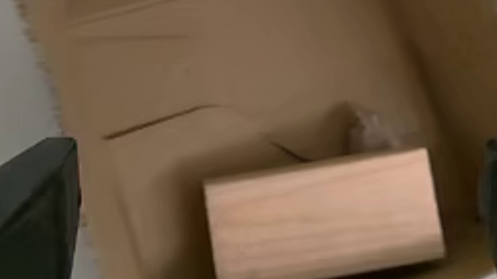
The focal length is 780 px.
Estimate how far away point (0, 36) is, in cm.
45.0
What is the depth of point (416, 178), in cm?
42.2
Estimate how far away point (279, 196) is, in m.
0.418
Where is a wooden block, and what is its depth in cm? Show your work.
Location: (358, 214)
Edge pixels: (212, 239), (433, 200)
Apparent size = √((433 - 212)² + (239 - 200)²) = 224 px
Real size ≈ 12.1 cm
Depth = focal length × real size / apparent size = 780 × 12.1 / 224 = 42.1 cm
